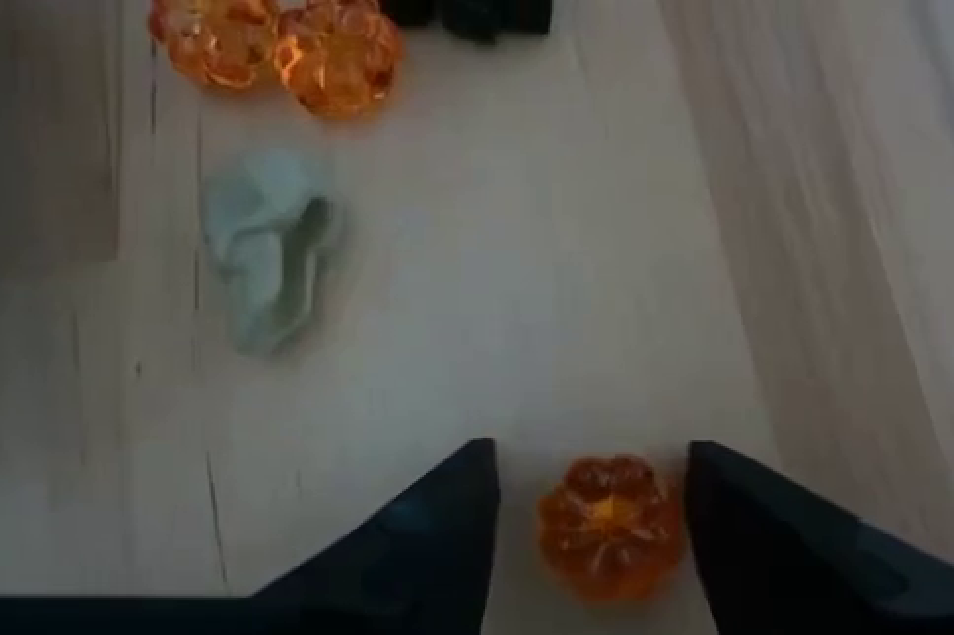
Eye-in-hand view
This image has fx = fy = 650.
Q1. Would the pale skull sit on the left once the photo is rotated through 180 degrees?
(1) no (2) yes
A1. (1) no

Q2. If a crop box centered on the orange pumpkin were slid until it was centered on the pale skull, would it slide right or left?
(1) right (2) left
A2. (2) left

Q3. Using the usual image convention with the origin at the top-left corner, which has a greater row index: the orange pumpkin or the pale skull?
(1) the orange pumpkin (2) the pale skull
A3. (1) the orange pumpkin

